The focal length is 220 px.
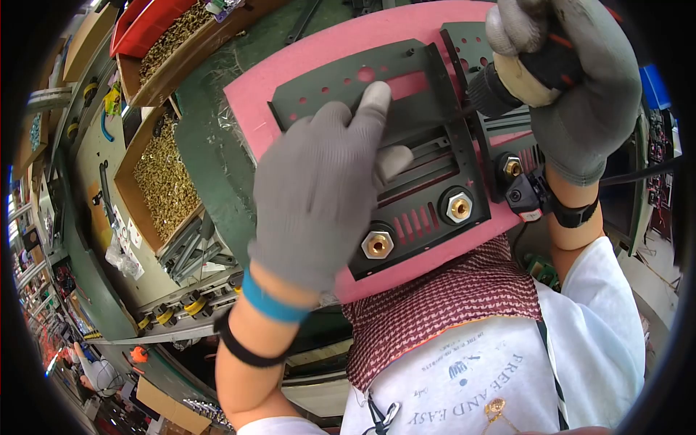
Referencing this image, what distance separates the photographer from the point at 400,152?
0.157 m

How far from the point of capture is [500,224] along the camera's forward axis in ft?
0.760

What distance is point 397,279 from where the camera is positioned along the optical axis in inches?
9.62

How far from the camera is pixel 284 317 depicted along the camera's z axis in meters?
0.133

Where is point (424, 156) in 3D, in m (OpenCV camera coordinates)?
(0.073, -0.058, 0.199)

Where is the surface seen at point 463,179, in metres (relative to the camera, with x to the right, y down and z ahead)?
(0.114, -0.036, 0.195)

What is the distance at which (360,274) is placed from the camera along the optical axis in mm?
207

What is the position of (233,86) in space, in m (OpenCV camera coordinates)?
(-0.111, -0.126, 0.168)

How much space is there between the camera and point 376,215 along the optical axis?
20.2 centimetres

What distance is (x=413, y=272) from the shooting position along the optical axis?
244 mm

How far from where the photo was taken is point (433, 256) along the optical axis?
0.242 metres

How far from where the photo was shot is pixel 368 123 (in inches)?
4.88

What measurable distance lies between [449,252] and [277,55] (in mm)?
279

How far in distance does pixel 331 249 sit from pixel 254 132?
0.140 m
